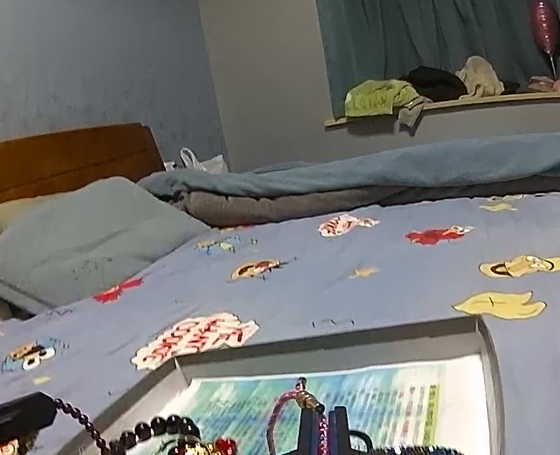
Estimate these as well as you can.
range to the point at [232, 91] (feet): 8.7
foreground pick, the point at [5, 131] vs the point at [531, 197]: point at [531, 197]
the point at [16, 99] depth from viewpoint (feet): 4.7
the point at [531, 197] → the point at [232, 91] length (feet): 6.7
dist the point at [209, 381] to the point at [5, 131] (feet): 4.8
